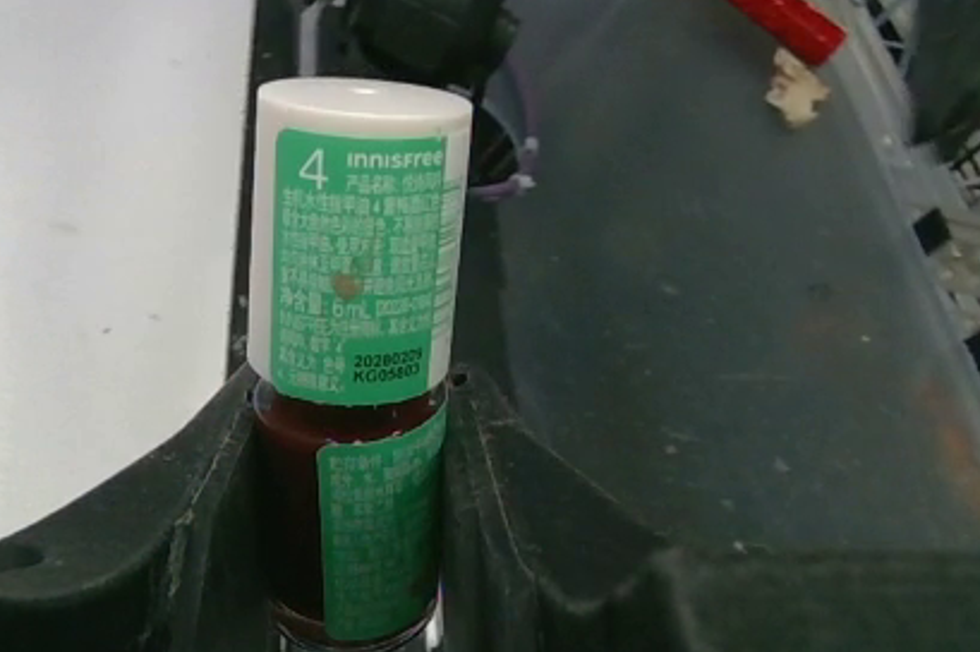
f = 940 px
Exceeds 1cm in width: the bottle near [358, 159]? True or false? true
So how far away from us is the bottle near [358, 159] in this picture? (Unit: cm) 9.2cm
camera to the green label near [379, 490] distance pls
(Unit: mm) 108mm
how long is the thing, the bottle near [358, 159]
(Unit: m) 0.071m
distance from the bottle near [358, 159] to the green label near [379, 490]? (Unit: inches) 1.6in
